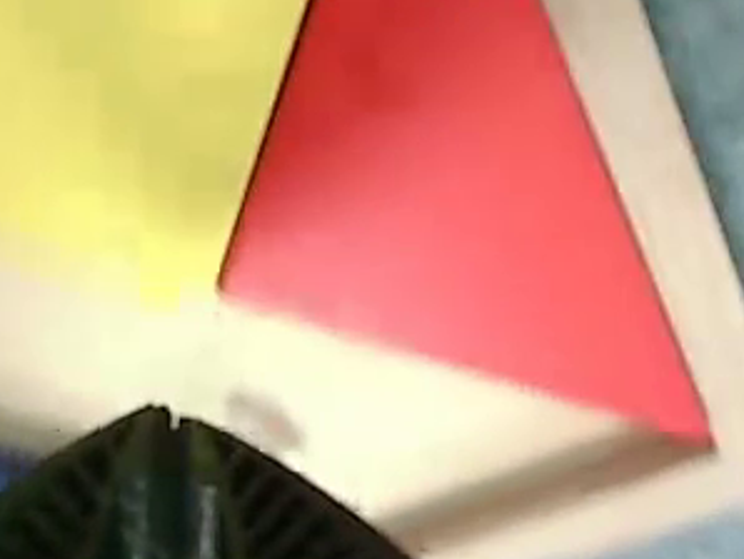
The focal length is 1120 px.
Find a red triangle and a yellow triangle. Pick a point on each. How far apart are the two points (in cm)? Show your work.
Red triangle: pixel (445, 185), depth ≈ 13.3 cm
Yellow triangle: pixel (73, 58), depth ≈ 12.7 cm
Offset in the image plane ≈ 4.5 cm
Depth offset = 13.3 - 12.7 = 0.6 cm
Straight-line distance = √(offset in the image plane² + depth offset²) = √(4.5² + 0.6²) = 4.5 cm
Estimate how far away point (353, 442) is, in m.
0.160
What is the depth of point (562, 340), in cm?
14.4
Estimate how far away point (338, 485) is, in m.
0.163
